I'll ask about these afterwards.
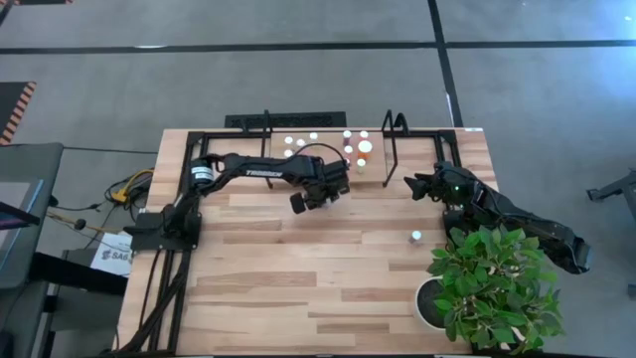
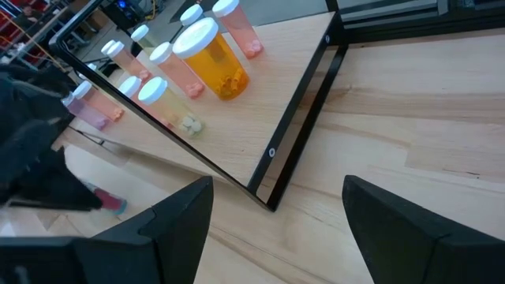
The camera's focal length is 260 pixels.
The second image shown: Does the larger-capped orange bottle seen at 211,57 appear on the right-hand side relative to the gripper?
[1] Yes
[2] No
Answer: 2
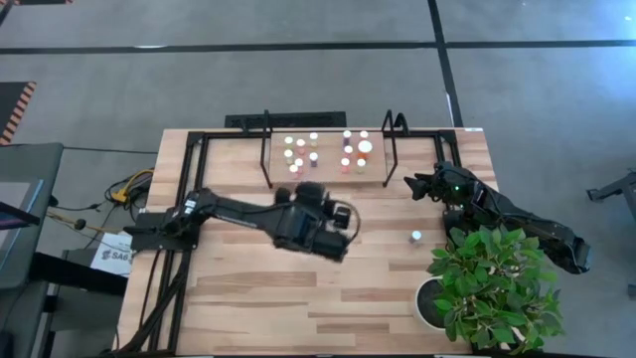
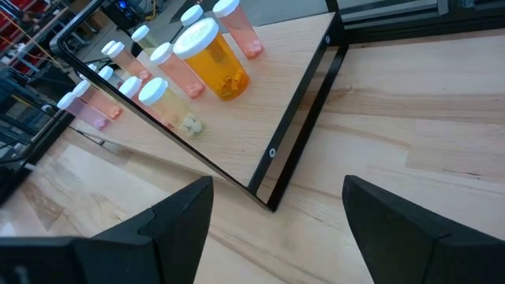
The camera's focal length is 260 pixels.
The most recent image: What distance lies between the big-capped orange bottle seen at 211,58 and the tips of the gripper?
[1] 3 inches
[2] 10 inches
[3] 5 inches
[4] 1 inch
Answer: 3
